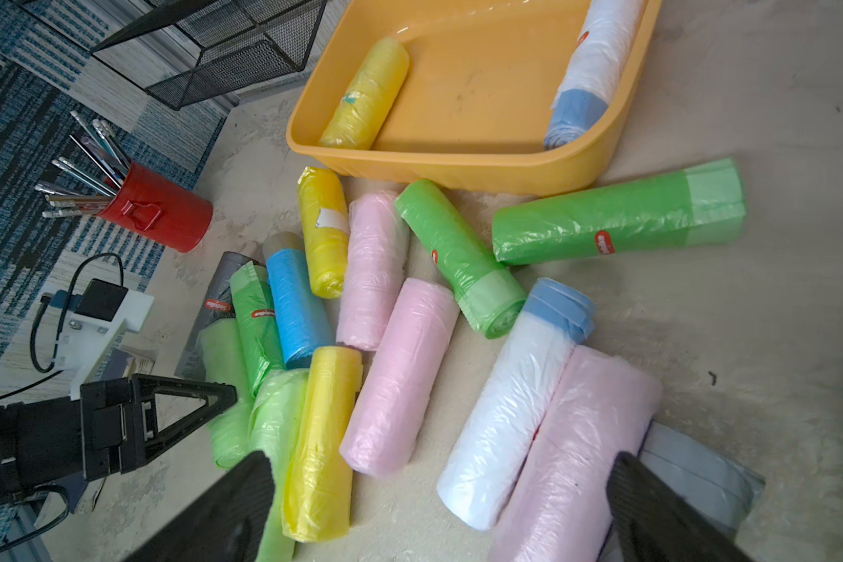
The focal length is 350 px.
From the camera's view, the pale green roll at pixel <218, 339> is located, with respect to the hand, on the left.
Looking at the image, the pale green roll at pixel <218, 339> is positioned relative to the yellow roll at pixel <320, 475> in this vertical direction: up.
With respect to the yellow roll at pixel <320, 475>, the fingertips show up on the right side of the frame.
